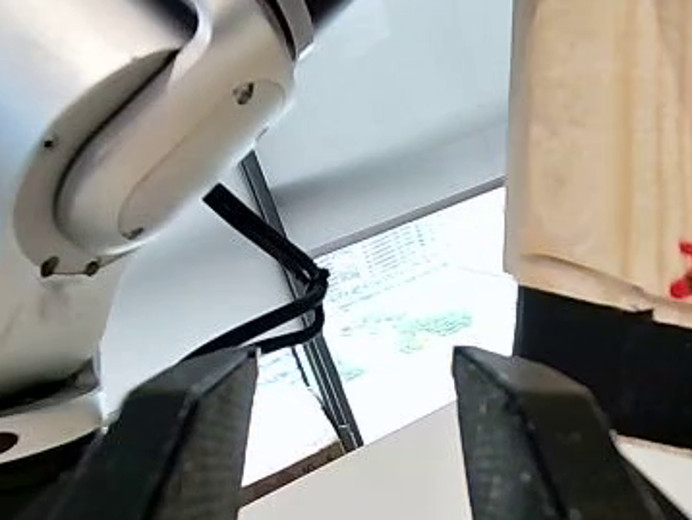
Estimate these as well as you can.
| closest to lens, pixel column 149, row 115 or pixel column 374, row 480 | Pixel column 149, row 115. |
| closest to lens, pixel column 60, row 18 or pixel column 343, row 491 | Pixel column 60, row 18. |
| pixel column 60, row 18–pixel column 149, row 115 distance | 2 cm. |
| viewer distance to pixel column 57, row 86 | 12 cm. |
